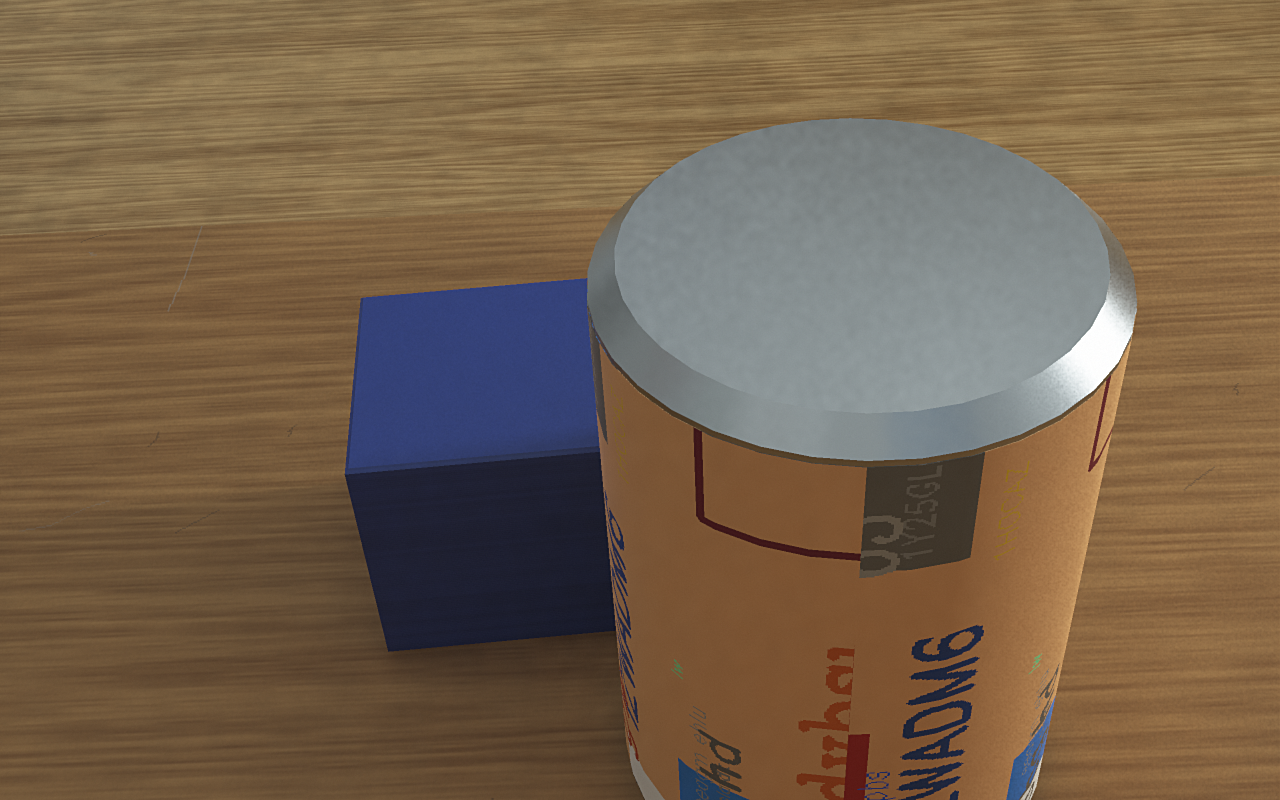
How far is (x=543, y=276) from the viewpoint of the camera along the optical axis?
0.389 m

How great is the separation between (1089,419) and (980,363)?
1.7 centimetres

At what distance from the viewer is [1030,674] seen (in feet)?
0.743

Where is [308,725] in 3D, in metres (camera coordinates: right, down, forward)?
(-0.062, 0.061, 0.289)

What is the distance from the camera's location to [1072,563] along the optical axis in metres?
0.218

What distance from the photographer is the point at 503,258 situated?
0.396m

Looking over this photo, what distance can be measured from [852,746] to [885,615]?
0.095 feet

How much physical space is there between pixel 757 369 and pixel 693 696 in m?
0.061

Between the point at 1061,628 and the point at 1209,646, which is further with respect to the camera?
the point at 1209,646

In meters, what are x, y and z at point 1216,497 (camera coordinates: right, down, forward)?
(0.120, 0.020, 0.322)

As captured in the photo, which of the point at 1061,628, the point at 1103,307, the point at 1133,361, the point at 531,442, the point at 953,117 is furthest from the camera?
the point at 953,117

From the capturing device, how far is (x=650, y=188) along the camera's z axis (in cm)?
22.2

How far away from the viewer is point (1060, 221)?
0.692ft

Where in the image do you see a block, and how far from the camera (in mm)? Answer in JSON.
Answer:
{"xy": [479, 465], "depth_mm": 269}

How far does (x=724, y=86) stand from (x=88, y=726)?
1547mm

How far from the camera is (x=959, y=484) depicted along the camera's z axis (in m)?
0.188

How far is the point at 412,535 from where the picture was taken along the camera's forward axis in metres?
0.280

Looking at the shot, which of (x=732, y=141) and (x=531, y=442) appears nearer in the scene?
(x=732, y=141)
